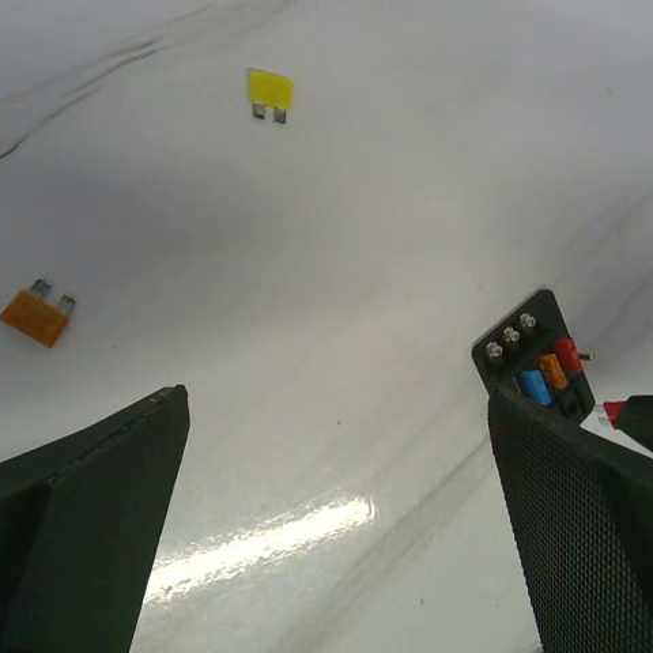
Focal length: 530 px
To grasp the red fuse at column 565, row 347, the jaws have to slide right.
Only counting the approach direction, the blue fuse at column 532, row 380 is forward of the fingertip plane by 71 millimetres.
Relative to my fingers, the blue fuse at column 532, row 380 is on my right.
